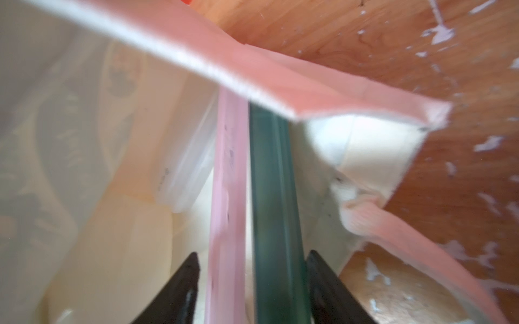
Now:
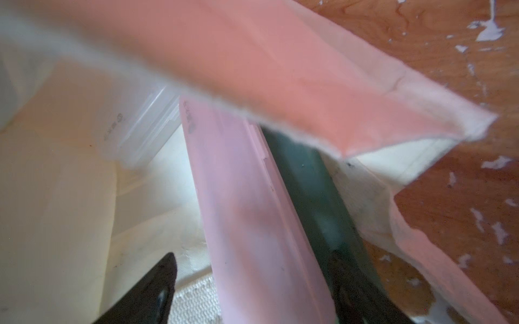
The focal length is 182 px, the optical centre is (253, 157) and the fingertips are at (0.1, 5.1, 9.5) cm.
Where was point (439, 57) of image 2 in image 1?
[404, 65]
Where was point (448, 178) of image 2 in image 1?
[446, 168]
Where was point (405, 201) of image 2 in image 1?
[413, 199]
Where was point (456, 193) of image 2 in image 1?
[459, 182]
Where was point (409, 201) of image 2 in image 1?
[416, 199]
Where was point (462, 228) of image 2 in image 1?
[477, 214]
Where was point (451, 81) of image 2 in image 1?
[421, 82]
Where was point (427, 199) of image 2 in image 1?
[433, 193]
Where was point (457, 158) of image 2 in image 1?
[448, 148]
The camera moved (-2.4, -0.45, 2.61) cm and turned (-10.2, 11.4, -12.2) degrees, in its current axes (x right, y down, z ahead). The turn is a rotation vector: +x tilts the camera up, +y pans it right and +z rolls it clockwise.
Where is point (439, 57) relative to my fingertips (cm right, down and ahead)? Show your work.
Same point in image 1: (404, 65)
Lens distortion: small
Corrected for the turn = (404, 65) rotated by (10.2, -11.4, 12.2) degrees = (378, 68)
Disparity in x = 378 − 439 = -61 px
Pixels from centre = 378 − 253 = 125 px
Depth = (focal length × move right − pixels from centre × move ahead) / disparity = (182 × (-2.4) − 125 × 2.61) / (-61) = (-436.8 − 326.25) / (-61) = -763.05 / (-61) = 12.5 cm
Right of the camera ≈ 12.8 cm
Down from the camera ≈ -6.5 cm
Offset = (right, down, depth) − fingertips = (12.8, -6.5, 12.5) − (0.1, 5.1, 9.5) = (12.7, -11.6, 3.0) cm
Would closing now pinch that exact spot? no
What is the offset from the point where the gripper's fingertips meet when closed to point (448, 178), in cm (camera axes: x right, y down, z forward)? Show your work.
Same point in image 1: (446, 168)
Lens distortion: small
Corrected for the turn = (446, 168) rotated by (10.2, -11.4, 12.2) degrees = (378, 167)
Disparity in x = 378 − 448 = -70 px
Pixels from centre = 378 − 253 = 125 px
Depth = (focal length × move right − pixels from centre × move ahead) / disparity = (182 × (-2.4) − 125 × 2.61) / (-70) = (-436.8 − 326.25) / (-70) = -763.05 / (-70) = 10.9 cm
Right of the camera = (x − centre x) × depth / focal length = (448 − 253) × 10.9 / 182 = 11.7 cm
Down from the camera = (y − centre y) × depth / focal length = (178 − 157) × 10.9 / 182 = 1.3 cm
Offset = (right, down, depth) − fingertips = (11.7, 1.3, 10.9) − (0.1, 5.1, 9.5) = (11.6, -3.8, 1.4) cm
Would closing now pinch that exact spot? no
